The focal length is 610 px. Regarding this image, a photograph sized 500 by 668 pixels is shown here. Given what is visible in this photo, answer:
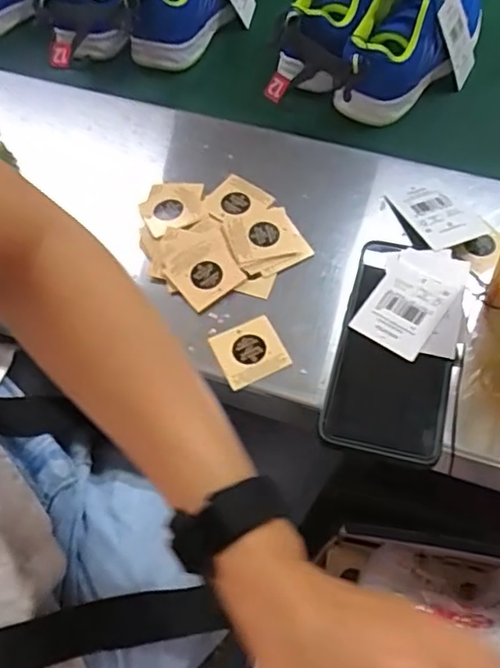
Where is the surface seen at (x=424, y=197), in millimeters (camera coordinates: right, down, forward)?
(137, -107, 467)

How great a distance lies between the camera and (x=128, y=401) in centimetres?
29.2

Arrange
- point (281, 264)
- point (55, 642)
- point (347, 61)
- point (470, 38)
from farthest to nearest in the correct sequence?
point (470, 38) → point (347, 61) → point (281, 264) → point (55, 642)

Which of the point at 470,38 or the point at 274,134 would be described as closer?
the point at 274,134

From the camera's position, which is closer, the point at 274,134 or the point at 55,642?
the point at 55,642

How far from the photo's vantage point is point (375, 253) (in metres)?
0.432

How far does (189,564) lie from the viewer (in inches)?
11.45

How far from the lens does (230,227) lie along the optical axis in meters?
0.461

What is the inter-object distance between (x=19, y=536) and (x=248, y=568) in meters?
0.166

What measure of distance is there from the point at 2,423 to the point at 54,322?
16.1 cm

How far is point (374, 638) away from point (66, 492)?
0.813 ft

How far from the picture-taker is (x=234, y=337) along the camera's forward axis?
422 millimetres

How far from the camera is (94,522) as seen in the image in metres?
0.438

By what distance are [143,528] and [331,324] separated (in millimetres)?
194

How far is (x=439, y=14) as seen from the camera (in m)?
0.533

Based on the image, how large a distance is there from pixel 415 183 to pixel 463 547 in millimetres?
284

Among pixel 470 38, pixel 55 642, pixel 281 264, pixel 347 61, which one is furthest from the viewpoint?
pixel 470 38

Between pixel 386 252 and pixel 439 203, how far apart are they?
0.230ft

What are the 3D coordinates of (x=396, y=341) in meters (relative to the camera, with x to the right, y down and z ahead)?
(0.096, 0.005, 0.395)

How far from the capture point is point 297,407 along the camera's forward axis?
15.96 inches

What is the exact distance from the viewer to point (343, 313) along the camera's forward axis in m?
0.415

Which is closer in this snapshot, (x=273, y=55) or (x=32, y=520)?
(x=32, y=520)

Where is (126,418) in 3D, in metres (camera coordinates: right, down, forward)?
(-0.059, 0.040, 0.297)
